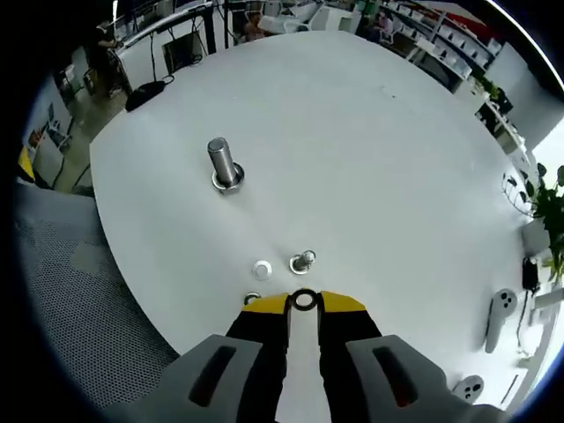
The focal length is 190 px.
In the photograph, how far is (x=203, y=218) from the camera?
7.30 inches

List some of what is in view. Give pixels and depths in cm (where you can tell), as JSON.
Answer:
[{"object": "small dark metal ring washer", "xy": [304, 300]}, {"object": "thin upright threaded steel stud", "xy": [303, 262]}, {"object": "thicker silver bolt", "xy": [223, 166], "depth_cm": 16.2}, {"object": "pale flat washer", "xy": [263, 270], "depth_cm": 17.3}, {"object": "white round table", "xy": [370, 159], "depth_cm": 24.4}]

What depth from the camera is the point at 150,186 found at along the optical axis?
0.191 meters

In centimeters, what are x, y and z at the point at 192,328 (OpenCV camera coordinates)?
(-10.5, 12.0, 13.9)

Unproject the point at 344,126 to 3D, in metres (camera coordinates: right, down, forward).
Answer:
(0.075, -0.132, 0.264)

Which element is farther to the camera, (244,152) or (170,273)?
(244,152)

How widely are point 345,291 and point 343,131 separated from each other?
22.0 cm

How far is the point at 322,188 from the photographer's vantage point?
0.216 m

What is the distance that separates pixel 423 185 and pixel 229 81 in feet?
1.323

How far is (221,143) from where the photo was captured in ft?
0.470

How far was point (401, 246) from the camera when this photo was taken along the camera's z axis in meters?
0.199

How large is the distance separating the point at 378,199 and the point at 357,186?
32 millimetres

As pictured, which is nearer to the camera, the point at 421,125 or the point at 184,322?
the point at 184,322

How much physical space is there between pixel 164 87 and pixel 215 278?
44.3 centimetres

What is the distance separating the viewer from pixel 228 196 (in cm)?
19.8

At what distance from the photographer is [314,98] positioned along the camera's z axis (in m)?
0.286

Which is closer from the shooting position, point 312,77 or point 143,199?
point 143,199

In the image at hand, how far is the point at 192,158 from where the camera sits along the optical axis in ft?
0.698
